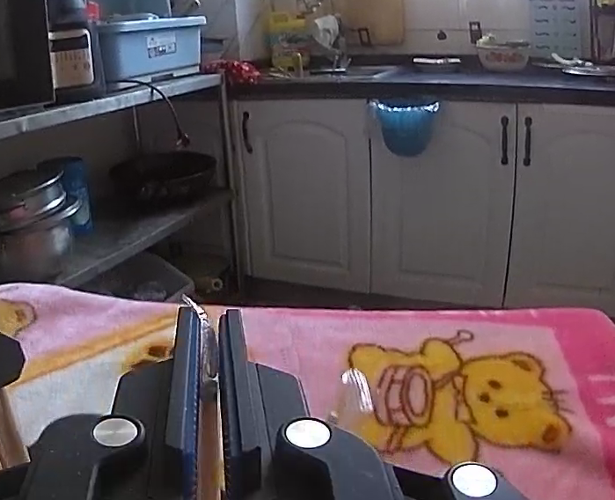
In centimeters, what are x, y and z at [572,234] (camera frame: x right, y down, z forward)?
(73.4, -2.5, 136.2)

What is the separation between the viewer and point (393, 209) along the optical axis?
1.528 meters

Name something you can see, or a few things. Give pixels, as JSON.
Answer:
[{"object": "wrapped stick", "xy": [208, 496]}]

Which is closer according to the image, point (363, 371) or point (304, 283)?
point (363, 371)

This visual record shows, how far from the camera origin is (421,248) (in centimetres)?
154.7

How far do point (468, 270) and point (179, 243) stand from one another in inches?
35.01

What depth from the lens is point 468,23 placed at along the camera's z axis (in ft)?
5.792

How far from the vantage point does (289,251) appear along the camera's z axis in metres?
1.718

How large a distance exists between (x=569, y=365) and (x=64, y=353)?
0.532 meters

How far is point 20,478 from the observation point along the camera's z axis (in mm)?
70

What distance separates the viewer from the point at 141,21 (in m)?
1.234

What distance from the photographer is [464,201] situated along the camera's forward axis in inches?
56.75

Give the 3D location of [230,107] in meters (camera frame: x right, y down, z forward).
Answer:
(-0.226, -0.427, 1.579)

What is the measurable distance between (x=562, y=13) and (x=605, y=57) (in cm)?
22.3

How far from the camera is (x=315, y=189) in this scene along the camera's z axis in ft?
5.244

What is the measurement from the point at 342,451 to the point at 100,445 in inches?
1.43

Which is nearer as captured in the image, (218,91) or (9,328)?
(9,328)

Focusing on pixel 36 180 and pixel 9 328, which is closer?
pixel 9 328
